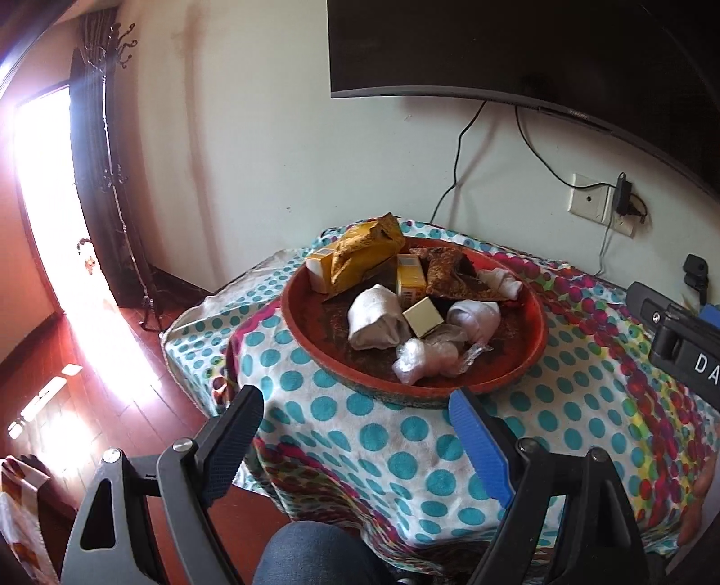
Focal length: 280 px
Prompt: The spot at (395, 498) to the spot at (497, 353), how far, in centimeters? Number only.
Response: 18.9

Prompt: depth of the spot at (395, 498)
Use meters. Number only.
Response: 0.214

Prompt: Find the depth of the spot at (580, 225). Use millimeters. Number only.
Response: 418

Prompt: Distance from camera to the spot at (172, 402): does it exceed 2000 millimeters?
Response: Nope

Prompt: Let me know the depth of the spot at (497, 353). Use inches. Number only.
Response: 11.0

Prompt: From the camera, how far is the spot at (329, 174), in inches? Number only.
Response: 26.4

